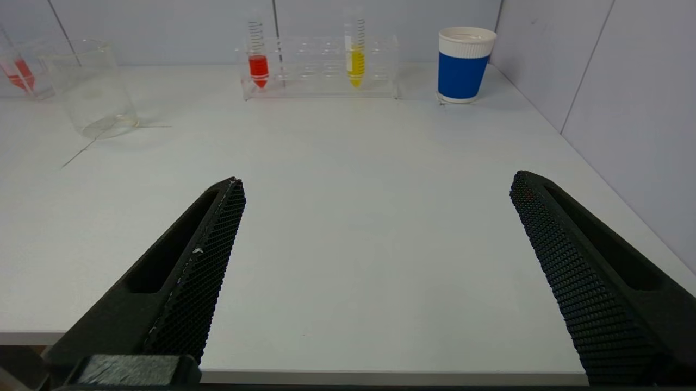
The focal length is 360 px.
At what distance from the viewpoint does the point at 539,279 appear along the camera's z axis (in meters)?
0.27

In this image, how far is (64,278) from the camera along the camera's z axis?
27.4cm

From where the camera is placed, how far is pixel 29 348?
256mm

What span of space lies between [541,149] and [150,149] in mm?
471

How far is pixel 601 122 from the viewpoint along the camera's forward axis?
372 mm

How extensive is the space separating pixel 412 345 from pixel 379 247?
89 mm

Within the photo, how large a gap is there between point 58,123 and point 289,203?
1.293 ft

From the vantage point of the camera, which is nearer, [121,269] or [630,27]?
[121,269]

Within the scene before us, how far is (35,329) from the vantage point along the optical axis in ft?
0.78

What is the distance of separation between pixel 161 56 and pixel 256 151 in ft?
1.40

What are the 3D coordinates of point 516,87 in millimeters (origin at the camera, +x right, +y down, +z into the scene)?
(269, -183, 571)

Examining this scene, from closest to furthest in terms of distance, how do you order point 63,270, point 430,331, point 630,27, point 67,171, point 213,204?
1. point 213,204
2. point 430,331
3. point 63,270
4. point 630,27
5. point 67,171

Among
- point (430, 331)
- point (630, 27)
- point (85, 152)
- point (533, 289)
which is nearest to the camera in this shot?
point (430, 331)

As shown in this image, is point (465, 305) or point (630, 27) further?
point (630, 27)

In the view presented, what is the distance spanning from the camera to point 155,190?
0.36 meters

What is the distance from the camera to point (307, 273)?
0.27 metres

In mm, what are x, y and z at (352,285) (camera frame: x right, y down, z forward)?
(1, 64, 265)

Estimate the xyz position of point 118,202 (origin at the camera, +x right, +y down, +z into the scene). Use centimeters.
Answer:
(-23.1, 0.2, 34.9)

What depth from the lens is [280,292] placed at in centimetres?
26.1

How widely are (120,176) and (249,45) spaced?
26.7cm

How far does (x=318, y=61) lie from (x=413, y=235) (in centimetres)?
48.6

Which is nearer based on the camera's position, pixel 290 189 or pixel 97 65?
pixel 290 189

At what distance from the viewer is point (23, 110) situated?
524 millimetres
